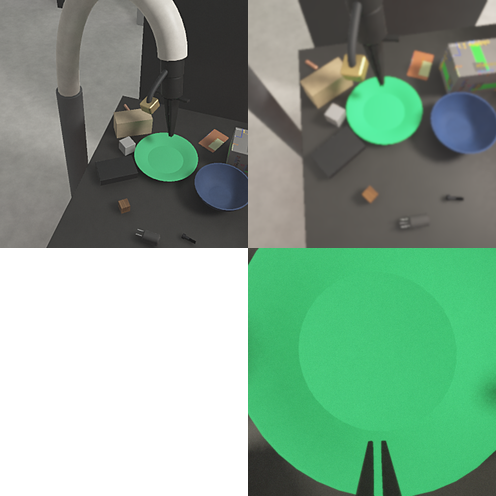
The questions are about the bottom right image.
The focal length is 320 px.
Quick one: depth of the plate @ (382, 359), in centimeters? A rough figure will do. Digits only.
20
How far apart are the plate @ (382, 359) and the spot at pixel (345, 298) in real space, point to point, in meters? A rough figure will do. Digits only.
0.04
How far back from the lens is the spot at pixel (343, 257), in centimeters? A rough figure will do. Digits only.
19
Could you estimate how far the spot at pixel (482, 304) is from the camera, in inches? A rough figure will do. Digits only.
7
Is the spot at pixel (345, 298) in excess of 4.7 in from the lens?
Yes.
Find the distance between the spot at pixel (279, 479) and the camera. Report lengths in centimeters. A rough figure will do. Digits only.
24
